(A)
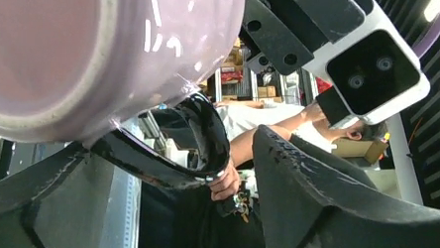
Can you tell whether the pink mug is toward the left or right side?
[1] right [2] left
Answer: 2
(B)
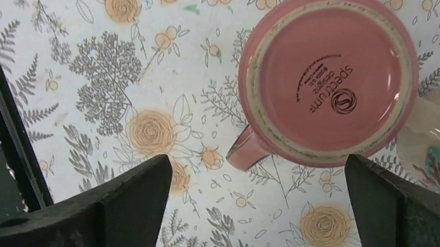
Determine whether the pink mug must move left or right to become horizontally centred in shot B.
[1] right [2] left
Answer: 2
